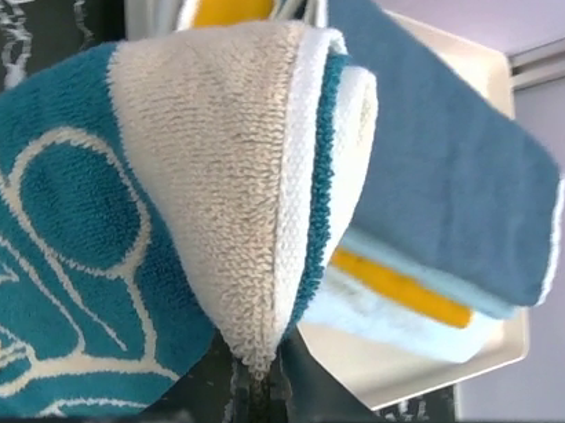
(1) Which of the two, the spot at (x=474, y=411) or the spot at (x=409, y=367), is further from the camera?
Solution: I'd go with the spot at (x=474, y=411).
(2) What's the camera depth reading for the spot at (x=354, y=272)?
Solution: 29.0 cm or so.
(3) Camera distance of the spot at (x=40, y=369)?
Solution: I'd estimate 15.2 cm.
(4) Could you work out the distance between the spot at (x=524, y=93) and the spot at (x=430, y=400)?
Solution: They're about 31.2 cm apart.
